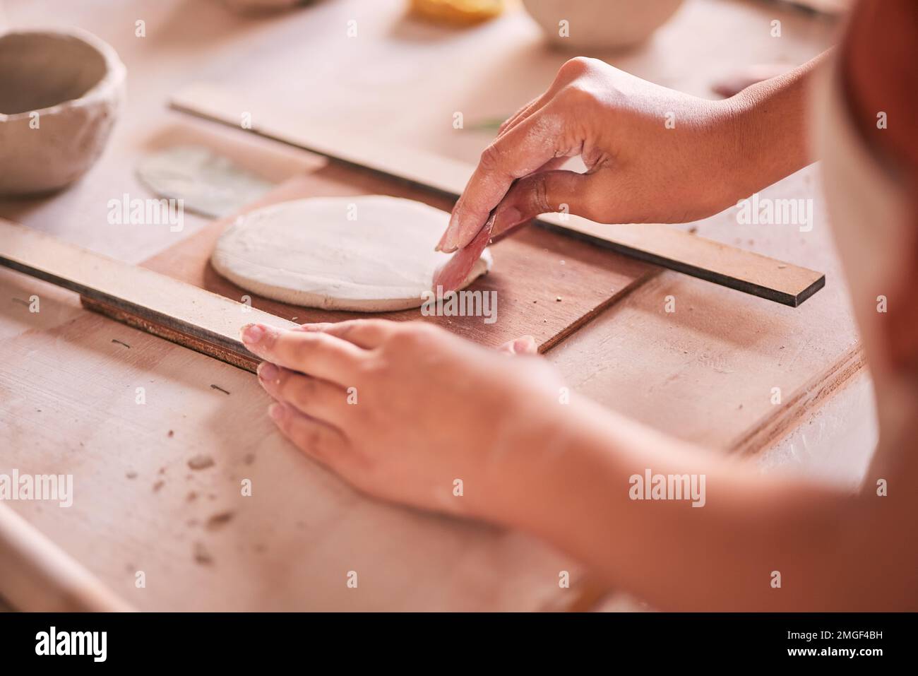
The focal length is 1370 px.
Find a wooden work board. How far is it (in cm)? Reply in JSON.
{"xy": [510, 277], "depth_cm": 75.4}
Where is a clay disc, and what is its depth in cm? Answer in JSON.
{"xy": [340, 253], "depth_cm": 75.0}
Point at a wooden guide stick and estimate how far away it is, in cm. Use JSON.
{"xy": [570, 225], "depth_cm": 78.8}
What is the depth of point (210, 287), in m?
0.744
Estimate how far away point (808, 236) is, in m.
0.805
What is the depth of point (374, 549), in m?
0.600
